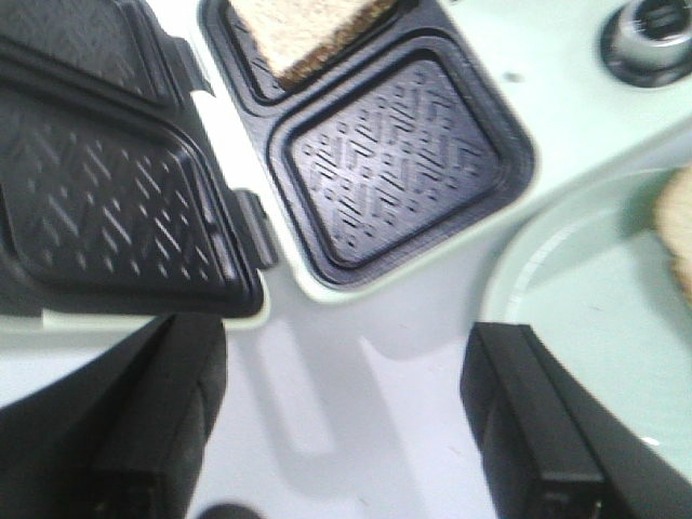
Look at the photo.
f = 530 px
Looking through the camera, point (418, 70) is about 12.2 inches away.
Of point (635, 110) and point (570, 495), the one nearer the lens is point (570, 495).
The depth of point (420, 295) is 13.3 inches.
The camera is separated from point (223, 456) by 14.1 inches.
